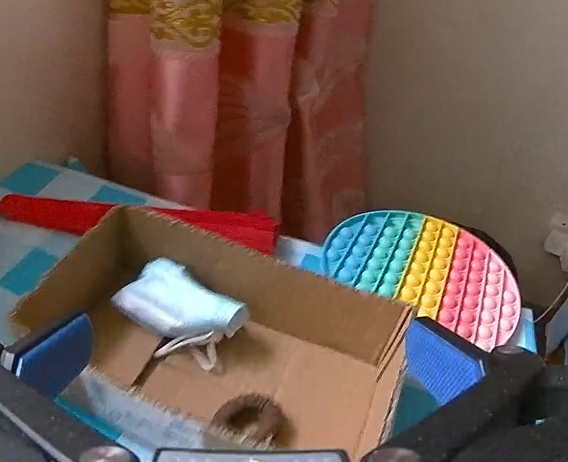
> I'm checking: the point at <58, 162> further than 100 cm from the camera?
no
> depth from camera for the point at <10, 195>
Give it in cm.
43.5 cm
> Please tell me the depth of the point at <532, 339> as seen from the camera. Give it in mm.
405 mm
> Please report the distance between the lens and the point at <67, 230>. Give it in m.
0.423 m
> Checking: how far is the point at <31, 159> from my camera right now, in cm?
51.3 cm
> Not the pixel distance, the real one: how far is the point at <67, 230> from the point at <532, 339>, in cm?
44.4 cm
